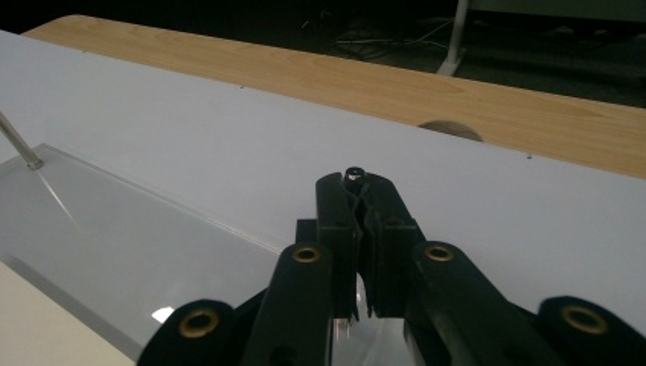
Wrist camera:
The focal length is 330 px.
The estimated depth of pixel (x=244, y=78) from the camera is 30.5 centimetres.
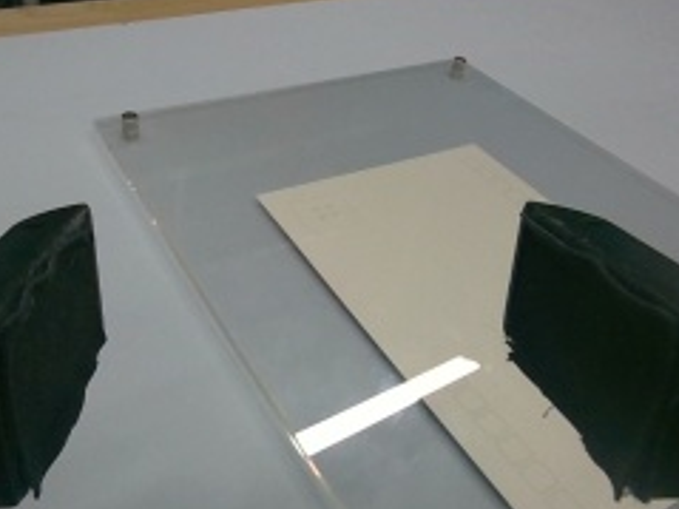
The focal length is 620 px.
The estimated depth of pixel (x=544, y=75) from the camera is 44.0 centimetres.
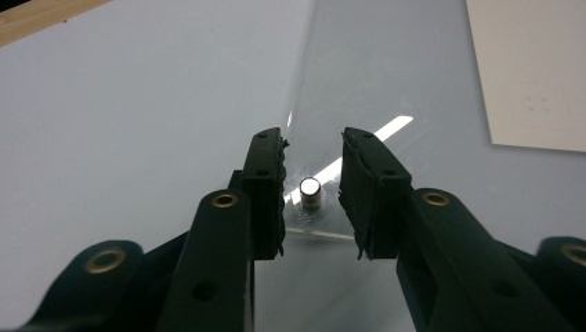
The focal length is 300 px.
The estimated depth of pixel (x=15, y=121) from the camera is 16.2 centimetres.
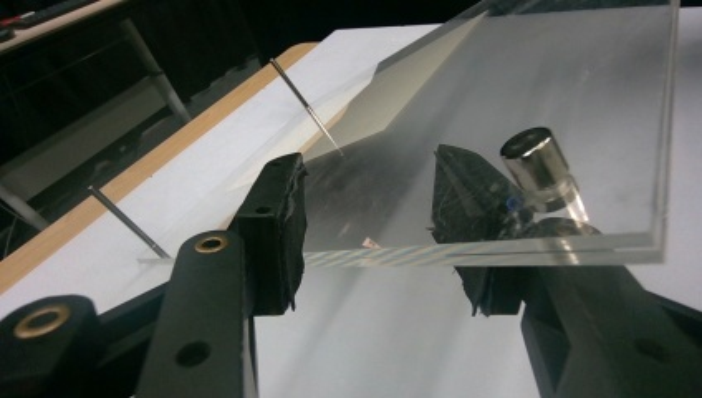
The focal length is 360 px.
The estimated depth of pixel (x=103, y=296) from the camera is 27.5 centimetres.
